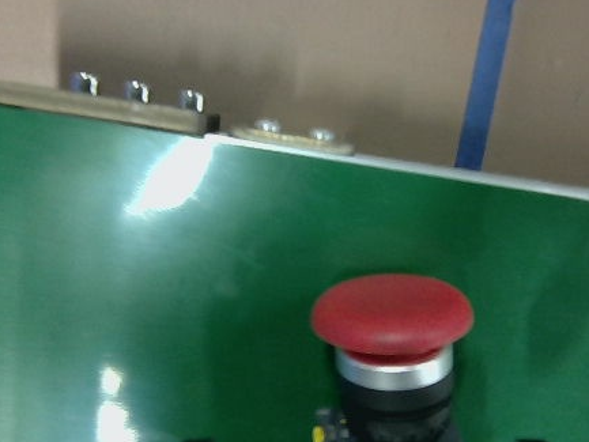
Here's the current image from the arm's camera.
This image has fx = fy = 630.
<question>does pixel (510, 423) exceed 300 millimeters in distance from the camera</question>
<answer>No.</answer>
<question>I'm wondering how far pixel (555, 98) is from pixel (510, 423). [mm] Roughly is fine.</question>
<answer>119 millimeters.</answer>
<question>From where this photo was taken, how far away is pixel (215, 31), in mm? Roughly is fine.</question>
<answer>231 millimeters.</answer>
